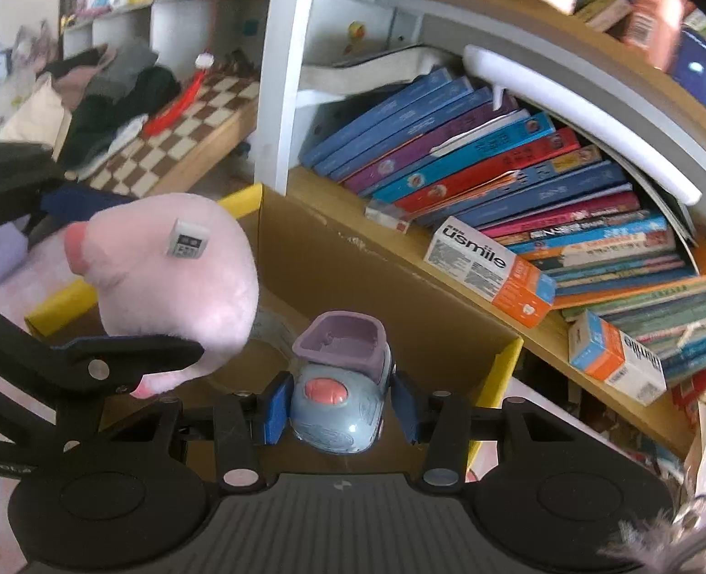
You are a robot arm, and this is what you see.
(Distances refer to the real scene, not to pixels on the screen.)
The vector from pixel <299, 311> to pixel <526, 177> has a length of 11 in.
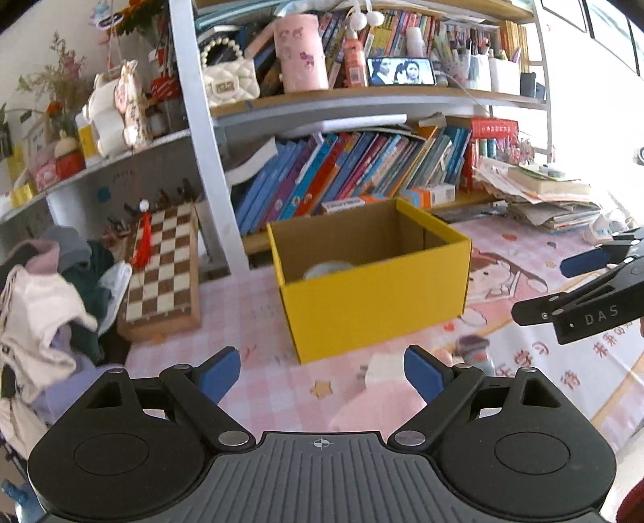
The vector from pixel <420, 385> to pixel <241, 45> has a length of 24 in.
